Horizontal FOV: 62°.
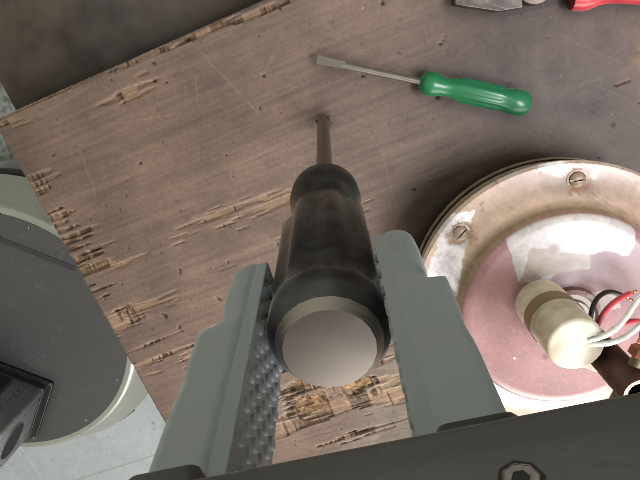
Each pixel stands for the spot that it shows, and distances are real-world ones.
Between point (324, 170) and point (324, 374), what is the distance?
94mm

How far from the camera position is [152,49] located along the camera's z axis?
36.3cm

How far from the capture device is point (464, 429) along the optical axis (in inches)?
2.45

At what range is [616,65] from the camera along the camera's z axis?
32.7cm

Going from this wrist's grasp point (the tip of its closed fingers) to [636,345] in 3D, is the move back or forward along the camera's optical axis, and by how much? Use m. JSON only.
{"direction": "forward", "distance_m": 0.095}

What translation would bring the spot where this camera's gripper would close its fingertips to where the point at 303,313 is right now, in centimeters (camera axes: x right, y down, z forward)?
(-0.6, 0.5, -3.6)

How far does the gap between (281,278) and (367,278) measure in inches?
1.00

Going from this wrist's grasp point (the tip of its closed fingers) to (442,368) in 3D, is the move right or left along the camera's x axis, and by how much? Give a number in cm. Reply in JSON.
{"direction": "right", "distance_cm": 1.8}

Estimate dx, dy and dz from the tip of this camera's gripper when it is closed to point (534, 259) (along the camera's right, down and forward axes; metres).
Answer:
(0.122, 0.000, 0.154)

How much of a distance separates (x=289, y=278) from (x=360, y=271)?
0.018 metres

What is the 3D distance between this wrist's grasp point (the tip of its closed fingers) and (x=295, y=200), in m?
0.053

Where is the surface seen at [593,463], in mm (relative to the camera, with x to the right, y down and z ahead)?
(28, 23, 54)

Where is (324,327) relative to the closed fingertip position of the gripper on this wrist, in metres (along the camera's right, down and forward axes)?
(-0.001, 0.008, -0.035)

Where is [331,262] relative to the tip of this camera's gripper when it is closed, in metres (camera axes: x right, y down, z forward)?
(0.000, -0.005, -0.022)

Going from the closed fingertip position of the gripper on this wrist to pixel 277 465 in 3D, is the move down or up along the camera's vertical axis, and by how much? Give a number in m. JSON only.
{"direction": "down", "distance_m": 0.017}

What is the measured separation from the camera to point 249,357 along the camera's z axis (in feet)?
0.363

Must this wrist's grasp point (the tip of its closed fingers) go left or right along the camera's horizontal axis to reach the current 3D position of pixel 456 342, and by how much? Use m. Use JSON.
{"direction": "right", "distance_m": 0.022}

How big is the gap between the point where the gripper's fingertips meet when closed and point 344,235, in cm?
1.5

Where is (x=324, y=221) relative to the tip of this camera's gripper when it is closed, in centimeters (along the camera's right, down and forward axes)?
(-0.1, -1.6, 0.0)

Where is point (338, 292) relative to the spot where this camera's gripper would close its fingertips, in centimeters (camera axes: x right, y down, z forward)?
(0.2, 0.1, -3.4)
